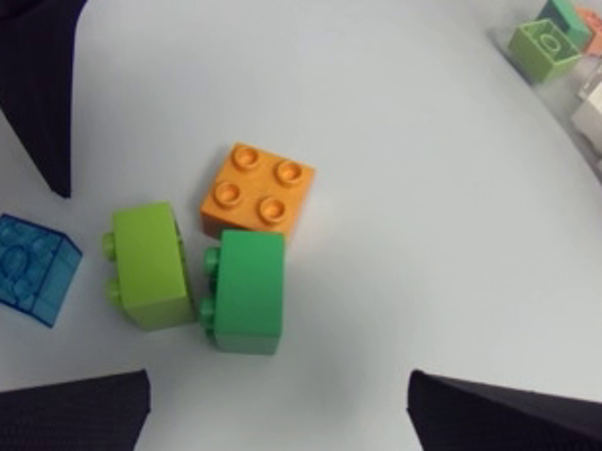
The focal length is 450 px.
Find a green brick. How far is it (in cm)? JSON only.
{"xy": [244, 308], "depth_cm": 12.4}
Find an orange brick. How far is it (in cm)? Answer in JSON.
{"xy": [255, 195], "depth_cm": 15.1}
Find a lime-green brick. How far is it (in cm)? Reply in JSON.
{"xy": [142, 244], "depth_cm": 12.9}
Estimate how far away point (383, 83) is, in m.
0.200
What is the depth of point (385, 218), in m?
0.173
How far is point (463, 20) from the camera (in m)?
0.229
